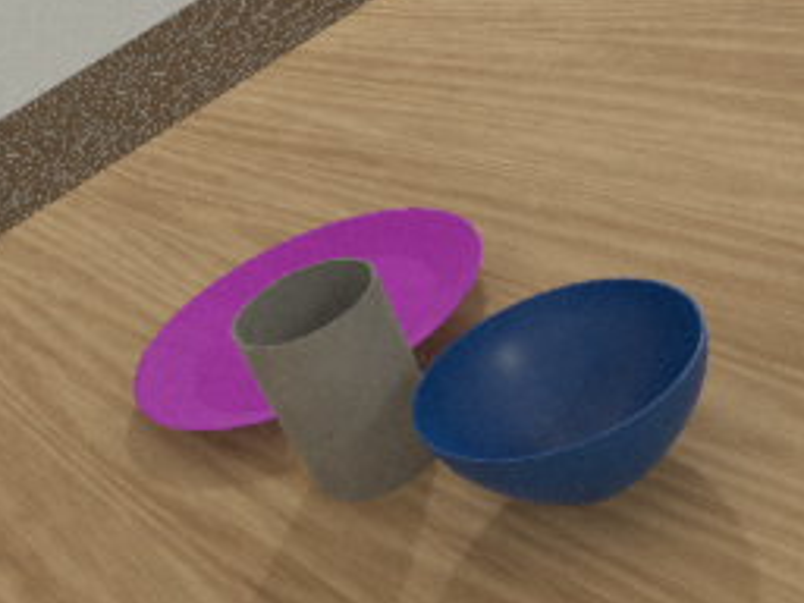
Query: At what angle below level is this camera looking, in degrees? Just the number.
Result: 26
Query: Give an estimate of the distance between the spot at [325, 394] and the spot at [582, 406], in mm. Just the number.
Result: 143
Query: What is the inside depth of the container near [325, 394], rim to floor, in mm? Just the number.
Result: 110
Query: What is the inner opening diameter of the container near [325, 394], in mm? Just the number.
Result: 87
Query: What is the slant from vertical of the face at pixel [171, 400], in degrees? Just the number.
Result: 67
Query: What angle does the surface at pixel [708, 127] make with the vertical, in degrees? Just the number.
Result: 90
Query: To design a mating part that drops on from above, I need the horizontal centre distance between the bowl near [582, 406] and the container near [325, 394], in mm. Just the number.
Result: 150
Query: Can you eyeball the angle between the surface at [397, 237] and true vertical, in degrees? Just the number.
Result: 67
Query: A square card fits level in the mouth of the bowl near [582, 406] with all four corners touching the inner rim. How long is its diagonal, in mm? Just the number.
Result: 153
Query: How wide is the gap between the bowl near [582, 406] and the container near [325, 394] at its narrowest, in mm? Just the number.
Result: 27
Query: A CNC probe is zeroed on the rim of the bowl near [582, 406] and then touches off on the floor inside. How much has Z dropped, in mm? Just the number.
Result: 69
